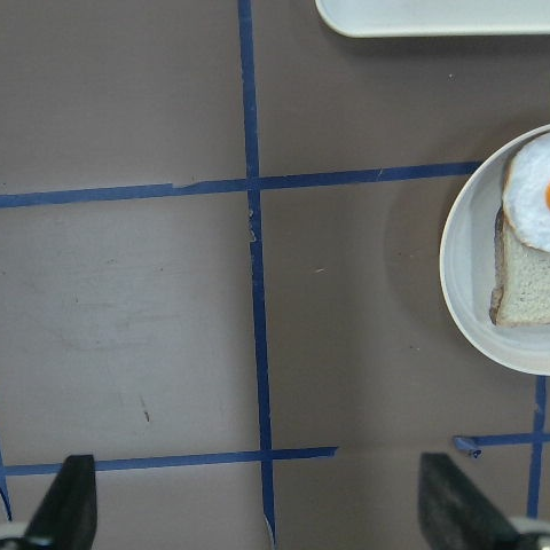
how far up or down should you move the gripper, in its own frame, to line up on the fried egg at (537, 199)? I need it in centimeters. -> Up by 8.8 cm
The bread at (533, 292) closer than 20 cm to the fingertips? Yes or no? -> No
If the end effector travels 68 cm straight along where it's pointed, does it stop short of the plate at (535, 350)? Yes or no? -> No
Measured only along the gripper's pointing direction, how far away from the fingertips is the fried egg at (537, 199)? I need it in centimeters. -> 24.9 cm
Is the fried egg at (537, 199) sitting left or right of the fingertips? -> Right
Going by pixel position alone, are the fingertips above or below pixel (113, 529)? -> Above
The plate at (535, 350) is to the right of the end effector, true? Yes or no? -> Yes
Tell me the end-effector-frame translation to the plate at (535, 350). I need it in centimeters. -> Right by 25.5 cm, down by 3.5 cm, forward by 28.1 cm
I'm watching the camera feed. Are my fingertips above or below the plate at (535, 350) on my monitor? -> Below
